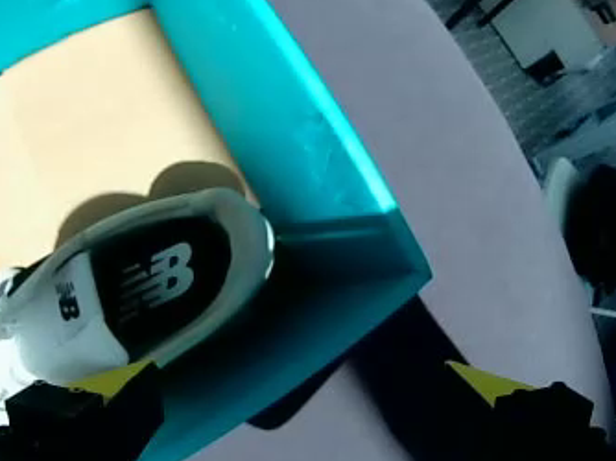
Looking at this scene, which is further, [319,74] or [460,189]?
[460,189]

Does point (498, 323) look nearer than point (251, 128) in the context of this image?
No

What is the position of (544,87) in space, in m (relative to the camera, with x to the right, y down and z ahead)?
(1.318, -0.787, 1.762)

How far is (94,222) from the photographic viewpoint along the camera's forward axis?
249 millimetres

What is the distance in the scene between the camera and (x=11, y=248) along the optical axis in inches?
8.77

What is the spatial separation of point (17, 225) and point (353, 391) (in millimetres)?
289

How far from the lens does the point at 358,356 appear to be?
0.301 metres

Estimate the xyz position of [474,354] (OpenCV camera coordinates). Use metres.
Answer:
(0.162, 0.121, 0.339)

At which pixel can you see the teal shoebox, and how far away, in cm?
[294, 142], 20.5 cm

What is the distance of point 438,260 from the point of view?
34.2 cm

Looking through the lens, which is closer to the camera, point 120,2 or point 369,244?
point 369,244

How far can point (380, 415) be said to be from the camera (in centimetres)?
29.7

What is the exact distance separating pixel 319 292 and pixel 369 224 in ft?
0.257

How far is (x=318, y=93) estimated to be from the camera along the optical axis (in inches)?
6.67

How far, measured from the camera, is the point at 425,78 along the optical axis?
38.5 centimetres

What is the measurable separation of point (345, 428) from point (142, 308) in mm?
184

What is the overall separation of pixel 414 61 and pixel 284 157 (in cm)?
25.2

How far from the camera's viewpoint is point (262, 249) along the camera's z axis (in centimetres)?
19.0
